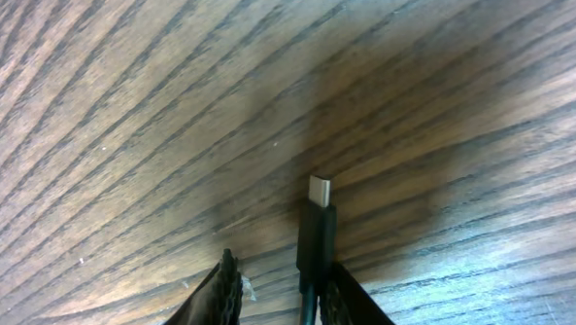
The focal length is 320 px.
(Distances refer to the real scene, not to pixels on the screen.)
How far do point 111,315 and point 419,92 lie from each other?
0.460 feet

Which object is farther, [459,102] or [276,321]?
[276,321]

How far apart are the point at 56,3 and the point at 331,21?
3.15 inches

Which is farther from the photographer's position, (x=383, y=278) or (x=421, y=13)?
(x=383, y=278)

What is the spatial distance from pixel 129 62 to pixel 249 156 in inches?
1.74

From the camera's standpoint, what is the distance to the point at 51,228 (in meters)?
0.120

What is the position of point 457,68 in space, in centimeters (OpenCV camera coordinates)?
(3.9, -2.2, 7.3)

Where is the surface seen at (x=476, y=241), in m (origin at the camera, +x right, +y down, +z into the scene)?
(0.051, 0.021, 0.084)

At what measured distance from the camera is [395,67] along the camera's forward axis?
0.076m

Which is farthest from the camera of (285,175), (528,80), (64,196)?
(64,196)

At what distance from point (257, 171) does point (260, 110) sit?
0.018 m

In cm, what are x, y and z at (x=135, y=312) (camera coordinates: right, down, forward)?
(-6.0, 5.9, 12.3)

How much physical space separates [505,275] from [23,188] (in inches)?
6.39

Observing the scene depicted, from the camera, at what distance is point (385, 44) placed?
7.5 cm

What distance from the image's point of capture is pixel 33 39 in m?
0.096

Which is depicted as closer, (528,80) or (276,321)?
(528,80)

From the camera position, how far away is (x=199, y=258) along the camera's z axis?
0.108m

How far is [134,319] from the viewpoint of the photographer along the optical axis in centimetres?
12.5

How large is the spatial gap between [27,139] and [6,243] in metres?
0.052

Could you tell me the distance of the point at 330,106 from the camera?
8.2cm

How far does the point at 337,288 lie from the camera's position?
0.260 feet

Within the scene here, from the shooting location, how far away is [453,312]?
0.092 m

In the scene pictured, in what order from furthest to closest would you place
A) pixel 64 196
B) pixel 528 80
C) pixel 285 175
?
pixel 64 196 → pixel 285 175 → pixel 528 80
